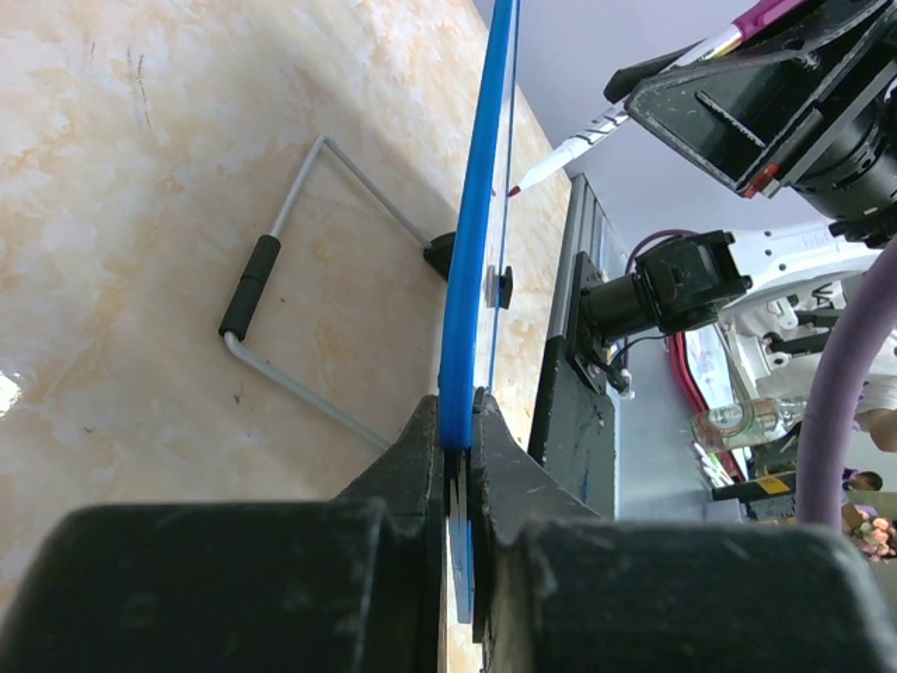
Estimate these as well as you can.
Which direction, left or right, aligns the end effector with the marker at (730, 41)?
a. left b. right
b

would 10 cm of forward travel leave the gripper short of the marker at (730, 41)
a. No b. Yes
b

